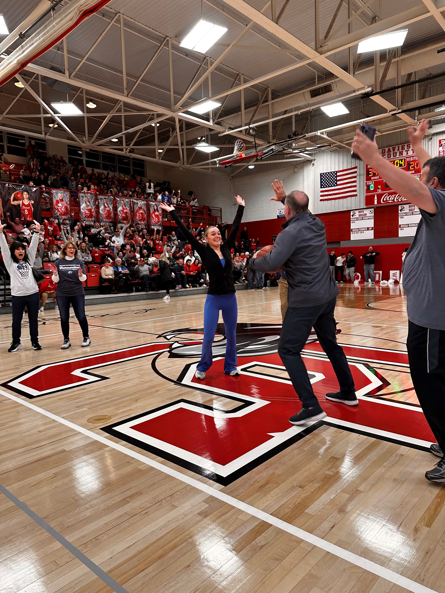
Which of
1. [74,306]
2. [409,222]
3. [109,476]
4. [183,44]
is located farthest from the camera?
[409,222]

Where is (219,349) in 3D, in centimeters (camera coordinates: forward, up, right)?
(607, -81, -5)

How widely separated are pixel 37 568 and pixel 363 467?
183 centimetres

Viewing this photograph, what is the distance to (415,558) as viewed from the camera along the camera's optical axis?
167 centimetres

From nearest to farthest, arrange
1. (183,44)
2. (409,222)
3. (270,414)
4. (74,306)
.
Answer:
(270,414)
(74,306)
(183,44)
(409,222)

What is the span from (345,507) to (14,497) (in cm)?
183

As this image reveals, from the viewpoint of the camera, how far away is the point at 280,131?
22547 mm

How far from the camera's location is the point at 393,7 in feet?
38.7

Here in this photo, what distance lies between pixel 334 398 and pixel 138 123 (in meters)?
21.5

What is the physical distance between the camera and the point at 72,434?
3.09m

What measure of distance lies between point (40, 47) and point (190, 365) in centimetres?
669

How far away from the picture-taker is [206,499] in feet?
7.14

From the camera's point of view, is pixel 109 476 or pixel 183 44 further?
pixel 183 44

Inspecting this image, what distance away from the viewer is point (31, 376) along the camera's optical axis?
4898mm

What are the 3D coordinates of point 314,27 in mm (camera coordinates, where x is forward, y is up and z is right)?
(13055, 8807, 3006)

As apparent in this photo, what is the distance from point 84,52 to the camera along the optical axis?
13.9 meters

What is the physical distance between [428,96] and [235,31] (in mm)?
9579

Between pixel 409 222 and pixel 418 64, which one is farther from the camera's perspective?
pixel 409 222

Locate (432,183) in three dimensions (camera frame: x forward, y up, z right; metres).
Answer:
(2.05, 0.58, 1.08)

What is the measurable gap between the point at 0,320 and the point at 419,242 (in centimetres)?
1038

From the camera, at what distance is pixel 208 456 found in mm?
2680

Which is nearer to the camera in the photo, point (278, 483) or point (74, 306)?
point (278, 483)

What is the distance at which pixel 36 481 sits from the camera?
2424 millimetres
